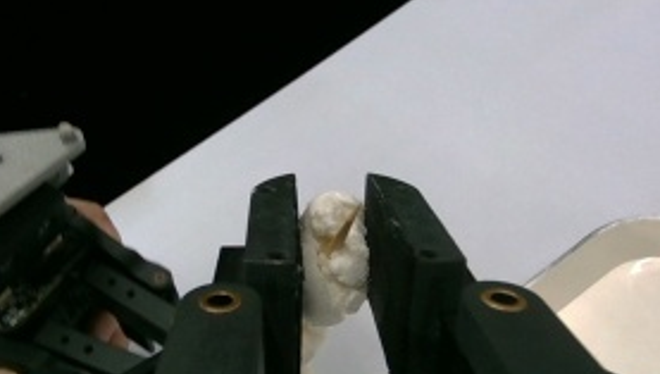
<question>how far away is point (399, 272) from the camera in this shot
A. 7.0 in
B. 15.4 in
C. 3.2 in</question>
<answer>C. 3.2 in</answer>
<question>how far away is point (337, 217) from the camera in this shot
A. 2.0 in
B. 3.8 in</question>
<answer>B. 3.8 in</answer>
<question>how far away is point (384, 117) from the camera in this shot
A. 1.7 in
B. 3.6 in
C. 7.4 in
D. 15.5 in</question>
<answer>D. 15.5 in</answer>
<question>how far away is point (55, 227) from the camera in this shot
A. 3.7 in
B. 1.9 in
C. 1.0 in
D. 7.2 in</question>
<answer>D. 7.2 in</answer>
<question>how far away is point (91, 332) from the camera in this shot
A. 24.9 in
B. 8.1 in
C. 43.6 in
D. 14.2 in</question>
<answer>B. 8.1 in</answer>
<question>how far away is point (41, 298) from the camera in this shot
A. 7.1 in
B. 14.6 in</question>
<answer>A. 7.1 in</answer>
